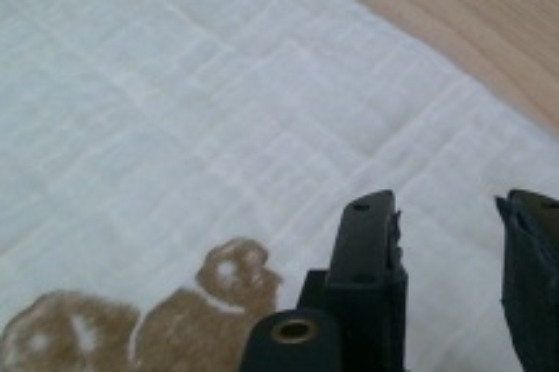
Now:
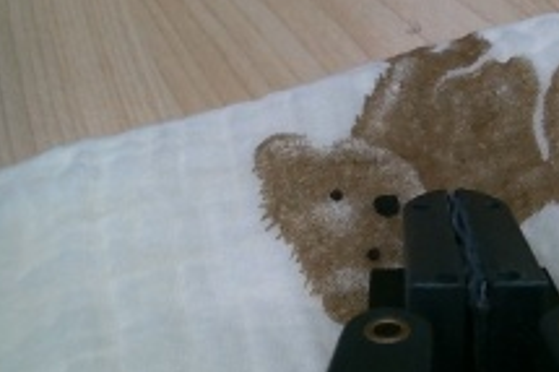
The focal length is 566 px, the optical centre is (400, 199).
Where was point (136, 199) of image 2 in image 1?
[88, 0]
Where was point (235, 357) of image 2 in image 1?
[160, 61]
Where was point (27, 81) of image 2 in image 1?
out of view
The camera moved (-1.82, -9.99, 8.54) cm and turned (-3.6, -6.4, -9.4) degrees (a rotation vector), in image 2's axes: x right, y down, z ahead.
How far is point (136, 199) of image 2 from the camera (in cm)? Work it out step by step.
In image 1: (88, 0)
Lens distortion: small
With the camera's turn undone = (88, 0) rotated by (3.6, 6.4, 9.4) degrees = (197, -72)
Shift in y = -72 - 199 = -271 px
Pixels from centre = -72 - 199 = -271 px
Depth = (focal length * move down - pixels from centre * move ahead) / shift = (566 * (-9.99) - (-271) * 8.54) / (-271) = (-5654.34 - (-2314.34)) / (-271) = -3340 / (-271) = 12.3 cm
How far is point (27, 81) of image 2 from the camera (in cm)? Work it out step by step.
In image 1: out of view, so can't triangulate
Estimated depth: about 13.7 cm
